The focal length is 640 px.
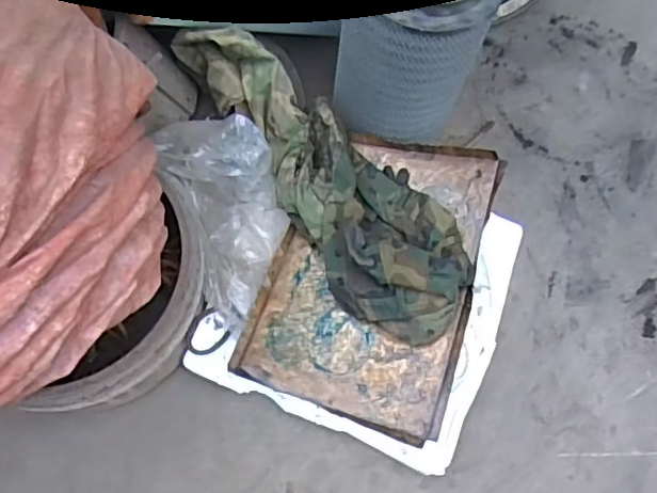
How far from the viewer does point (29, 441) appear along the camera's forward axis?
3.835 feet

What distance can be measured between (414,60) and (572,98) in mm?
636

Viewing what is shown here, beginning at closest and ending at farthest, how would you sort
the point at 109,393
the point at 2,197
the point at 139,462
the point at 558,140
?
the point at 2,197
the point at 109,393
the point at 139,462
the point at 558,140

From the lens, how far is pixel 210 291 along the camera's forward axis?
115.7cm

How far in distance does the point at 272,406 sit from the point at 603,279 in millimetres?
749

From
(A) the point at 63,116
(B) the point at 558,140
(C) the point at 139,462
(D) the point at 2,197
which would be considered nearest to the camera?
(D) the point at 2,197

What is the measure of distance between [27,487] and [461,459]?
804 millimetres

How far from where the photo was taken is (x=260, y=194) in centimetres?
126.0

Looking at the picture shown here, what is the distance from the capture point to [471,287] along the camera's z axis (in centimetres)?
114.7

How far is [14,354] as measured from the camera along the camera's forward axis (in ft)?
2.417

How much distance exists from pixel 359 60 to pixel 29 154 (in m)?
0.638

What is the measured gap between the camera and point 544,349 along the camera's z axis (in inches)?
51.21

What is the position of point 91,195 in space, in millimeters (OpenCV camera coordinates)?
(-287, -61, 772)

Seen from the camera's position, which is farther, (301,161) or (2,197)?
(301,161)

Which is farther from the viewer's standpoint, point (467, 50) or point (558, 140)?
point (558, 140)

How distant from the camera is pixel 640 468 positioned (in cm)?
123.3

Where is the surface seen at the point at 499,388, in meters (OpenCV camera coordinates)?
(0.339, 0.282, 1.265)

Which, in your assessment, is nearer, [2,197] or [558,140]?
[2,197]

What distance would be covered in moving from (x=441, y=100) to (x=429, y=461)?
0.674 metres

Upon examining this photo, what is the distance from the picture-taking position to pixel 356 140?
1328 millimetres

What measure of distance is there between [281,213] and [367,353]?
327 millimetres

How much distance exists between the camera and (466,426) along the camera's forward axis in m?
1.238

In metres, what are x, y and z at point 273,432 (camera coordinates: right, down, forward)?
(-0.105, 0.355, 1.218)
